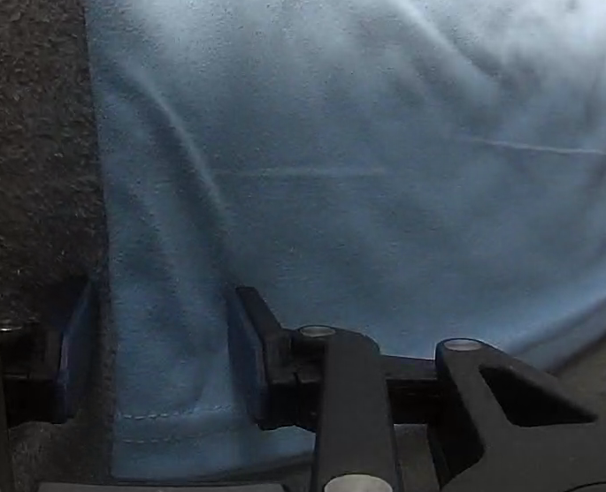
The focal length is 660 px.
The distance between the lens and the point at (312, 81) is 17 cm.
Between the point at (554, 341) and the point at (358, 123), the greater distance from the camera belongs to the point at (554, 341).
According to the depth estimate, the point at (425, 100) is 19 cm from the camera.
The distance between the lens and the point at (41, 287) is 14 cm.
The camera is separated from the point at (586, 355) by 26 cm.
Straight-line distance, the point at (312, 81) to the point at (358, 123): 2 cm.
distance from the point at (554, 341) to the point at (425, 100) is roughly 11 cm
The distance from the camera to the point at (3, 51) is 13 cm.
